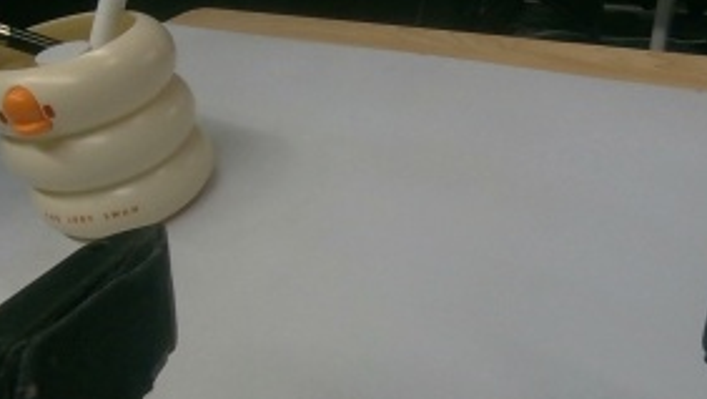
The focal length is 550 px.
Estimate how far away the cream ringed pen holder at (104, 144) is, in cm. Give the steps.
Real size ≈ 9.5 cm
Opposite edges: (6, 159), (190, 92)
Size in pixels = sqrt((190 - 6)^2 + (159 - 92)^2) = 196 px
Depth = focal length * real size / size in pixels = 550 * 9.5 / 196 = 26.7 cm
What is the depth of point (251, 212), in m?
0.305
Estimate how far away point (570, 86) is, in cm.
36.8
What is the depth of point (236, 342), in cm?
23.4
